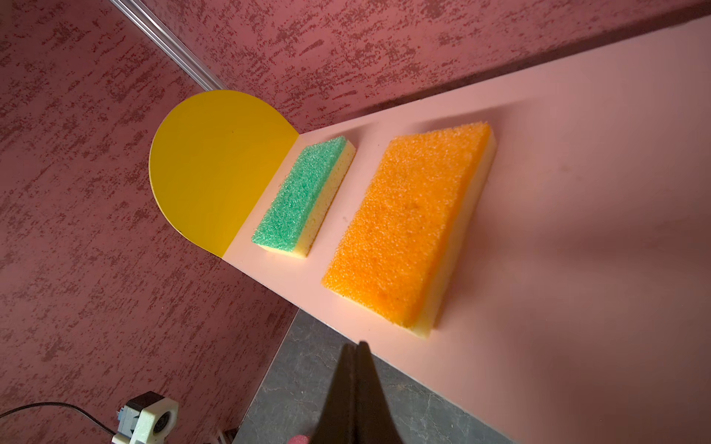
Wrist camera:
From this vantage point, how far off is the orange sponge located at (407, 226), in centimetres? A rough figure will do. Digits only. 14
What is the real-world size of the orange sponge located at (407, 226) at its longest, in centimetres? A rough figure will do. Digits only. 12
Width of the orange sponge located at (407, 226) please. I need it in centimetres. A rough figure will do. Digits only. 7
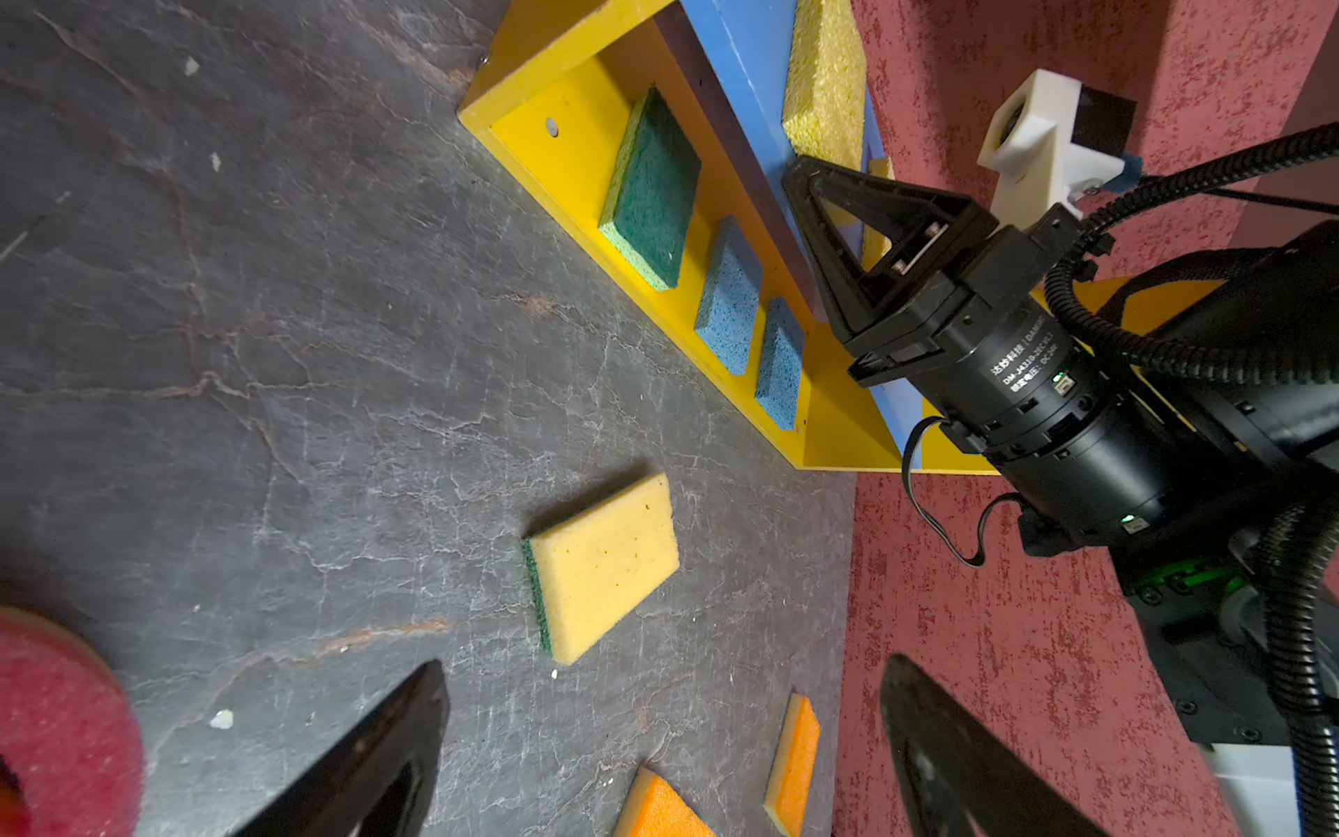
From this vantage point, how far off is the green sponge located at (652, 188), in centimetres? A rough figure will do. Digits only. 33
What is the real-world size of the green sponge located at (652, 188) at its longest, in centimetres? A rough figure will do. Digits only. 12
